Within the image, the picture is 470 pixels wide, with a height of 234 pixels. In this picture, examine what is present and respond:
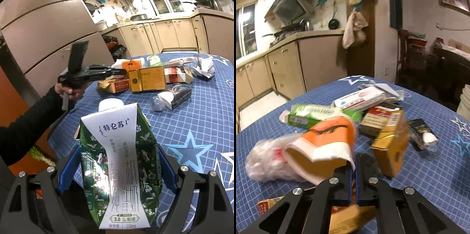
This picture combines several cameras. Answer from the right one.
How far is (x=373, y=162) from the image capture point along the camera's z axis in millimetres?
164

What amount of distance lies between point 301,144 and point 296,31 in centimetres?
138.3

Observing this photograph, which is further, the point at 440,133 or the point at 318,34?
the point at 318,34

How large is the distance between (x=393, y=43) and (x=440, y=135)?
1.383m

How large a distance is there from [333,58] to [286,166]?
106.9 centimetres

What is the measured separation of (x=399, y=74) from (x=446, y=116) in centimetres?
148.7

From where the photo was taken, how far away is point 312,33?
698mm

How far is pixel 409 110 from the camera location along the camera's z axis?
0.276 m

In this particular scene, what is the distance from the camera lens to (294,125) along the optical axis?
23.6 centimetres

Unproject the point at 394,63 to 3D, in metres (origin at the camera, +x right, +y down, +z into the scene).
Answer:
(0.568, -0.731, 1.427)

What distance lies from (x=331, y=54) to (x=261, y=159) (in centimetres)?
105.1

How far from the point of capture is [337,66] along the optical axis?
1.073 m

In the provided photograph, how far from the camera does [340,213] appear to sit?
0.286 feet

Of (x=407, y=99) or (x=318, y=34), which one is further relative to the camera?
(x=318, y=34)

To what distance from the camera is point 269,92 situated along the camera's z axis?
5.979 feet

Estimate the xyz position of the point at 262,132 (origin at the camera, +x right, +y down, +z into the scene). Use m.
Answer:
(-0.219, 0.033, 0.220)

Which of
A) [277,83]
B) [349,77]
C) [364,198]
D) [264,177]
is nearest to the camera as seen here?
[364,198]

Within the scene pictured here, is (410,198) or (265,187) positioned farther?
(265,187)

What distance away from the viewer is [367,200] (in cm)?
5.8

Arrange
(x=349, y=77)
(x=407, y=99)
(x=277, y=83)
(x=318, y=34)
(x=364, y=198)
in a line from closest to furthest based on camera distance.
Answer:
(x=364, y=198)
(x=407, y=99)
(x=349, y=77)
(x=318, y=34)
(x=277, y=83)

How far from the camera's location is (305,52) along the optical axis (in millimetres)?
761

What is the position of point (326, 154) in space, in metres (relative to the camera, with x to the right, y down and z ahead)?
(-0.024, 0.033, 0.100)

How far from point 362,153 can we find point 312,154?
9.5 centimetres
